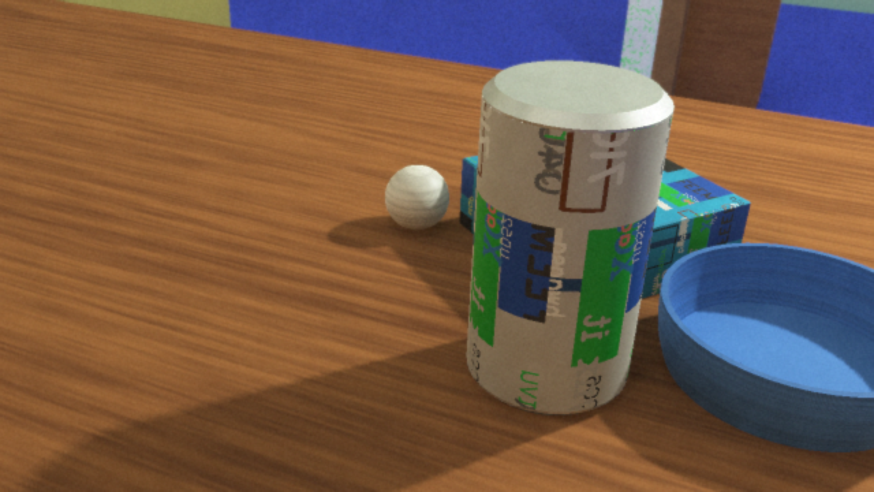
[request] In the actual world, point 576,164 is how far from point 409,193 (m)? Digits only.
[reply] 0.175
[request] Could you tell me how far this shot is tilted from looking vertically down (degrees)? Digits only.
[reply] 61
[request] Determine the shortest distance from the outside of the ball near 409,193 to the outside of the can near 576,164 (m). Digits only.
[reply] 0.088
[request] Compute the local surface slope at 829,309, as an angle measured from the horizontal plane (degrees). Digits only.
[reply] 71
